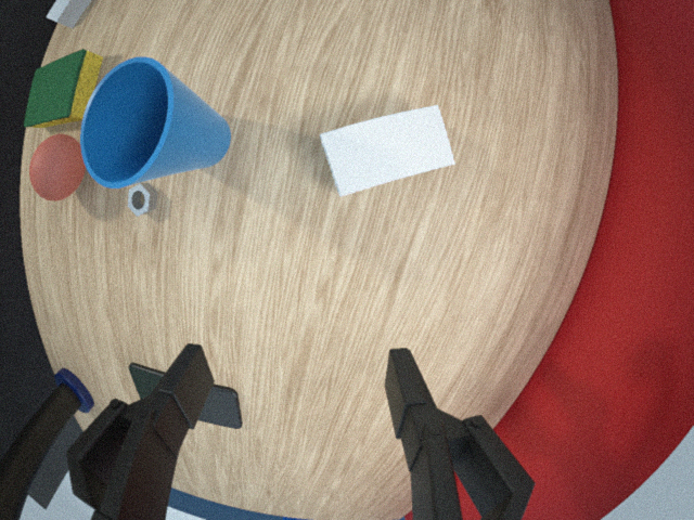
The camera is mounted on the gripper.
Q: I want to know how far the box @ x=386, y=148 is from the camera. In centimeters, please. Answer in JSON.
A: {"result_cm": 16.6}
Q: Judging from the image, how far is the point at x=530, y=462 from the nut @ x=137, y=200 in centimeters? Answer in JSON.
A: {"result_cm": 56.6}
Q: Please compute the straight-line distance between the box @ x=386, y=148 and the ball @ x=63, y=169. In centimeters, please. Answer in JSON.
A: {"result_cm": 28.0}
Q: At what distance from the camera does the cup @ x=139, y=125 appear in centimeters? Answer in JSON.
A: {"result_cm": 12.5}
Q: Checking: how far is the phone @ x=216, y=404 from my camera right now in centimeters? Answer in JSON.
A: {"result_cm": 25.8}
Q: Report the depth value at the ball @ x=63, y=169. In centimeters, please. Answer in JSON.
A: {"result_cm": 13.3}
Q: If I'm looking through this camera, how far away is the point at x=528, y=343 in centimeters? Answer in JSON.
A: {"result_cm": 27.4}
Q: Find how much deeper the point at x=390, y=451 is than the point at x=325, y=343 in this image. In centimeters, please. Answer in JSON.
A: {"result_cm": 6.6}
